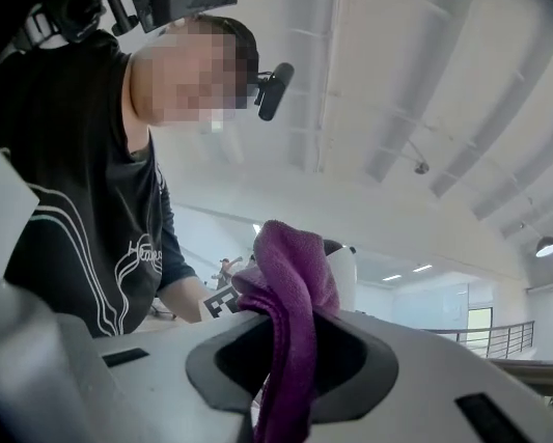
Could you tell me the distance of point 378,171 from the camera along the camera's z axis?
2613 mm

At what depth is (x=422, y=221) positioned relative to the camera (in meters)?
2.454

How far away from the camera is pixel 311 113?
6.727 feet

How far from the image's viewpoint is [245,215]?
9.908ft

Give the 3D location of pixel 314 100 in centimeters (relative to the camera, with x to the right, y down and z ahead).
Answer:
(48.8, -170.2, 185.0)

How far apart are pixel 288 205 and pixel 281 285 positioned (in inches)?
113.93

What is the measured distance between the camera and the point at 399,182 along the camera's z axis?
2607mm

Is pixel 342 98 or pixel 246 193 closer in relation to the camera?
pixel 342 98

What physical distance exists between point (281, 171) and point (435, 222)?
353.7 centimetres

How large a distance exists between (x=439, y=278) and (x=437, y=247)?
2.709m

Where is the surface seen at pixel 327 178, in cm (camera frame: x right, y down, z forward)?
(101.5, -87.5, 301.9)

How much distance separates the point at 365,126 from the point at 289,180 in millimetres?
1690

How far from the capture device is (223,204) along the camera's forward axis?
317.0 cm

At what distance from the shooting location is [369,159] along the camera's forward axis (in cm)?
246.8

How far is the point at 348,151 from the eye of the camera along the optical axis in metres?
2.491

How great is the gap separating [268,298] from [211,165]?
13.292ft

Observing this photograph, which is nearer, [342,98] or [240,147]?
[342,98]

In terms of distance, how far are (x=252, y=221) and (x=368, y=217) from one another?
87.66 inches

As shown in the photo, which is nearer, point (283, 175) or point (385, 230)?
point (385, 230)

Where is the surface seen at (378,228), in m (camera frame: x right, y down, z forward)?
(1.903, 0.119, 2.574)

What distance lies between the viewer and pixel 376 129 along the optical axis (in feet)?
6.477
